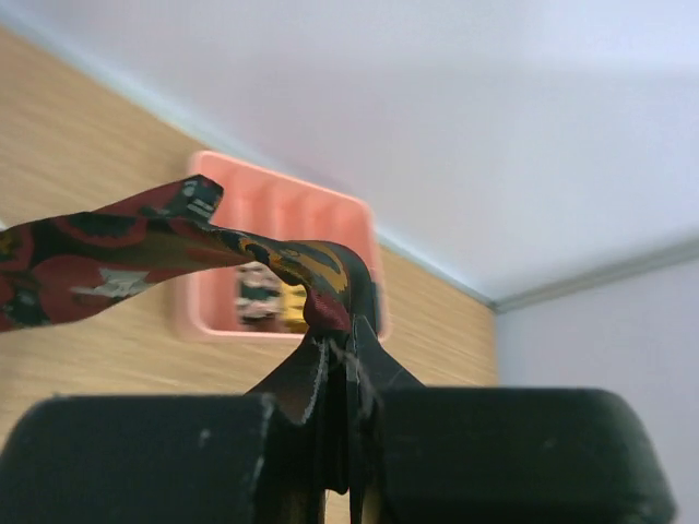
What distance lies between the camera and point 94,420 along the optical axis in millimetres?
35

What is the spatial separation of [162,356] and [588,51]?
636mm

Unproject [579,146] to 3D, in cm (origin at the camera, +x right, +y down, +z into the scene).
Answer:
(35.3, -18.2, 65.7)

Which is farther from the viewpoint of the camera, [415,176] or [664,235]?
[664,235]

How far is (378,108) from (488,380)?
2.145 ft

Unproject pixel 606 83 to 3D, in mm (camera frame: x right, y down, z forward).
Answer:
(339, -239, 561)

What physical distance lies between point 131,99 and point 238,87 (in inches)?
5.96

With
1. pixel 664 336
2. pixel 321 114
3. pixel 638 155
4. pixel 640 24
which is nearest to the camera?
pixel 640 24

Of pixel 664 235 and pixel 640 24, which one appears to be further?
pixel 664 235

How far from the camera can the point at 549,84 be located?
0.566 metres

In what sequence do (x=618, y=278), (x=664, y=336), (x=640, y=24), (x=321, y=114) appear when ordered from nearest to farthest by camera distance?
(x=640, y=24), (x=321, y=114), (x=664, y=336), (x=618, y=278)

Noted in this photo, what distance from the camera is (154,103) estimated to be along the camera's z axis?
1.996 ft

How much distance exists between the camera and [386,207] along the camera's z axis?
806mm

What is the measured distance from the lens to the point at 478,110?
1.990ft

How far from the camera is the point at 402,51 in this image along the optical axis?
0.534 meters

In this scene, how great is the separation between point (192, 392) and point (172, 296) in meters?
0.121

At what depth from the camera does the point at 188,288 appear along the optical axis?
47.5 cm

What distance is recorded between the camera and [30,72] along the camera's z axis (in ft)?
1.678

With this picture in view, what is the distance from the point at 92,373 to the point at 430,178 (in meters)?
0.564

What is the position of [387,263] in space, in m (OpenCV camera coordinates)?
(0.073, -0.001, 0.852)

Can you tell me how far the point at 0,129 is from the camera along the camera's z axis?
46.9 centimetres

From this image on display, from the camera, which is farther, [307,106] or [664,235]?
[664,235]

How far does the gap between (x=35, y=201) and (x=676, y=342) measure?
1019 millimetres
